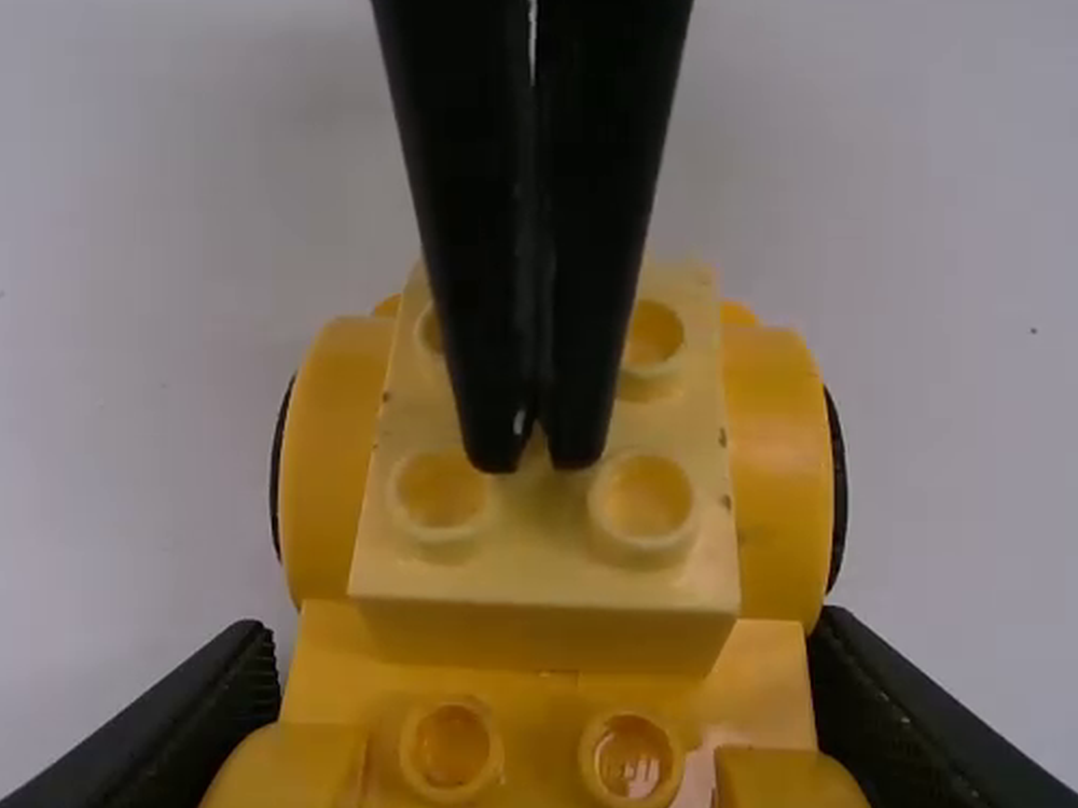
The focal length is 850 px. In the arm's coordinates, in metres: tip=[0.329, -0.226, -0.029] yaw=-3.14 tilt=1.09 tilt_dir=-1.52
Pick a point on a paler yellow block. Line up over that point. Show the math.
Paler yellow block: pixel (546, 554)
Where the gripper would land: (535, 662)
Error right in the image ≈ 0.004 m
Error up in the image ≈ -0.001 m
Image right, in the arm's axes = (cos(yaw), sin(yaw)) = (cos(-3.14), sin(-3.14)) = (-1.000, -0.002)
Image up, in the arm's axes = (-sin(yaw), cos(yaw)) = (0.002, -1.000)
Move = error right × image right + error up × image up = 0.004 × (-1.000, -0.002) + (-0.001) × (0.002, -1.000) = (-0.004, 0.001) m
New position = tip + move = (0.329, -0.226) + (-0.004, 0.001) = (0.325, -0.225) m
Distance to move = √((-0.004)² + 0.001²) = 0.004 m
Already lined up (within 0.02 m)? 0.004 < 0.02, so yes
